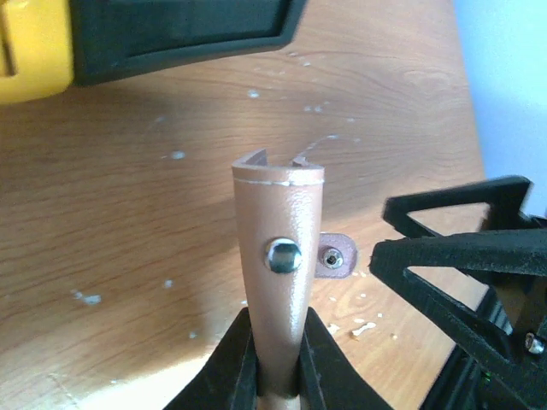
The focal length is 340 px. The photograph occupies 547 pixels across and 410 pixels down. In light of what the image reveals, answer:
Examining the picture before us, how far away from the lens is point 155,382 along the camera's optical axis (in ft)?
0.46

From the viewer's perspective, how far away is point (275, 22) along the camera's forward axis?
0.17 m

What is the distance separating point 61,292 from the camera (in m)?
0.12

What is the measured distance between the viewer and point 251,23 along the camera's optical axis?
153mm

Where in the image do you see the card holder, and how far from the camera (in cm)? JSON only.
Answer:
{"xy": [281, 213], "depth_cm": 5.9}

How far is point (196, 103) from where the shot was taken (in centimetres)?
17.1

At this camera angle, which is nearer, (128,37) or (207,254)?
(128,37)

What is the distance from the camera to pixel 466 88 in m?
0.56

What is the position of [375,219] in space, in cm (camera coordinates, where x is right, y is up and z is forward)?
(9.1, -1.2, 29.0)

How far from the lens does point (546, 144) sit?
1.832 ft

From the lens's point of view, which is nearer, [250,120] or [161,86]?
[161,86]

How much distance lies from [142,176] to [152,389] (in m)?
0.09

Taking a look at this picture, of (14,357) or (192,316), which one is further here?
(192,316)

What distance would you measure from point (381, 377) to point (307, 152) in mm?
190

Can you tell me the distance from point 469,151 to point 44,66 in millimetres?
585

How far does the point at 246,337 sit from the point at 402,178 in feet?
1.00

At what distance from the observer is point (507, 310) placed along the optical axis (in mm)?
176

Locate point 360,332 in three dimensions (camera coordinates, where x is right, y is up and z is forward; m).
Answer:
(0.068, -0.096, 0.253)
